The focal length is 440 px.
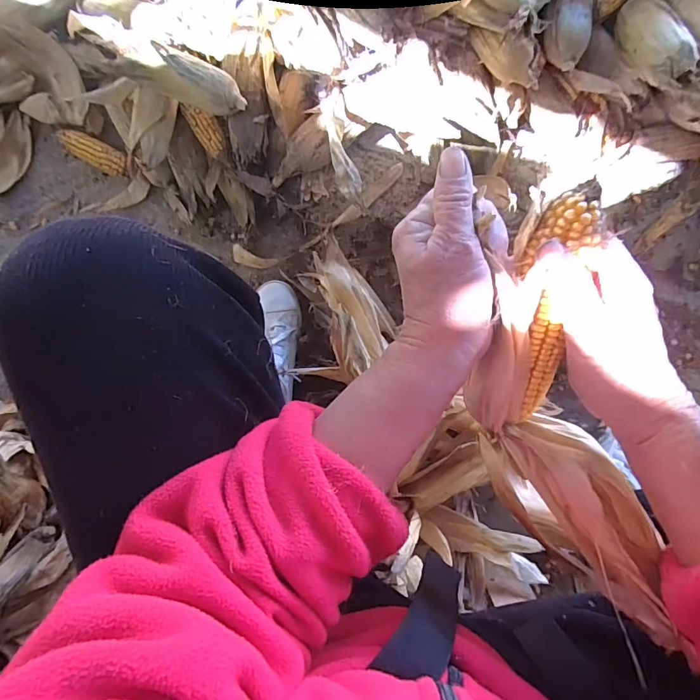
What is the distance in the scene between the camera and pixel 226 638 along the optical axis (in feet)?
0.620

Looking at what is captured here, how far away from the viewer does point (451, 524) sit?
55.7cm

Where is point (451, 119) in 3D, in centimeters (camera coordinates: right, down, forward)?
(14.6, -33.3, 64.2)

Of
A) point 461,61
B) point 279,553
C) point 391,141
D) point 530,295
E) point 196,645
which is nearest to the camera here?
point 196,645

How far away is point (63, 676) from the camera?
16.1cm

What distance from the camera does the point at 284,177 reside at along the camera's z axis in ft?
2.274

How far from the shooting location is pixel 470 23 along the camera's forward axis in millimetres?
567

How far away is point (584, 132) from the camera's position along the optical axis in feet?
2.152

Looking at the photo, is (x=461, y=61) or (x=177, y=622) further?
(x=461, y=61)

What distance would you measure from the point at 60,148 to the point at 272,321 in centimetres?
51.4

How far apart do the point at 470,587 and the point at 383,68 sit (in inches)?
27.60

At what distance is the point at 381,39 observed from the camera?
0.614 m

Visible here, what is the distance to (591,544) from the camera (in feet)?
0.913

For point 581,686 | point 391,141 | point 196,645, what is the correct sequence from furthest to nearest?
1. point 391,141
2. point 581,686
3. point 196,645

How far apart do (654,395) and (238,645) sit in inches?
9.62

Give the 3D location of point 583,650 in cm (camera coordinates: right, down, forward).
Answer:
(16.8, 21.6, 32.0)

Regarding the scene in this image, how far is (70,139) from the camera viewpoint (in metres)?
0.757

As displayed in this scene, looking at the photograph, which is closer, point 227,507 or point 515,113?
point 227,507

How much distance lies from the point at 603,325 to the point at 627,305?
0.060ft

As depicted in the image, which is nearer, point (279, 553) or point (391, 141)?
point (279, 553)

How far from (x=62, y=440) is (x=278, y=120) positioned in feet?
1.809

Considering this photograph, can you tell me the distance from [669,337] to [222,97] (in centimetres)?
71.8

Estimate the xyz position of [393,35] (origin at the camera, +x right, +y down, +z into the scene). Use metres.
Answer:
(0.058, -0.424, 0.598)
